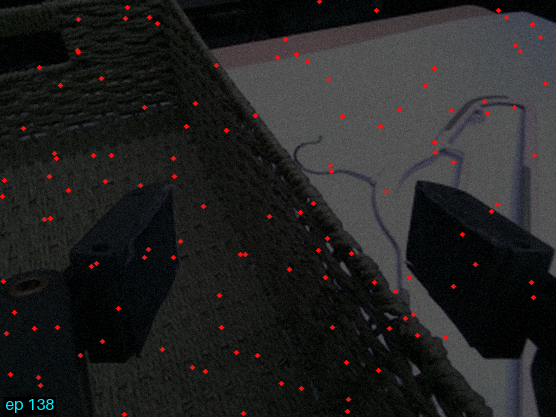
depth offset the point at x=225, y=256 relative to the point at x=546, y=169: -9.5 centimeters
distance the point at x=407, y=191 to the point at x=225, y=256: 17.2 centimeters
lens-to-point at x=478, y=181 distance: 34.8 centimeters
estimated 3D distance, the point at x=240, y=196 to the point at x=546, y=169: 30.6 centimeters
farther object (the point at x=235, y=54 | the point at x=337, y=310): The point at x=235, y=54
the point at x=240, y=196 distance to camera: 25.3 centimeters
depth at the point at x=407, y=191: 33.4 centimeters
